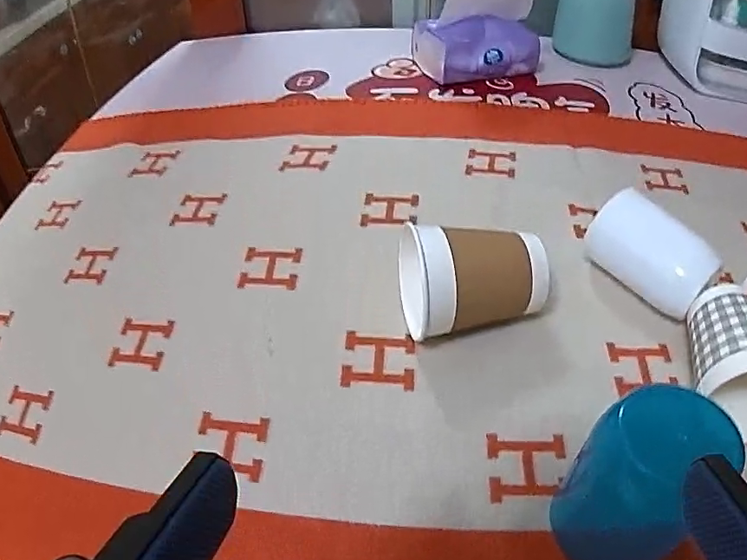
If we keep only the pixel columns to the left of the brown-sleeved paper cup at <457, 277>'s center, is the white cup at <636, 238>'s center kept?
no

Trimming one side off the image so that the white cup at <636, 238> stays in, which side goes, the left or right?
left

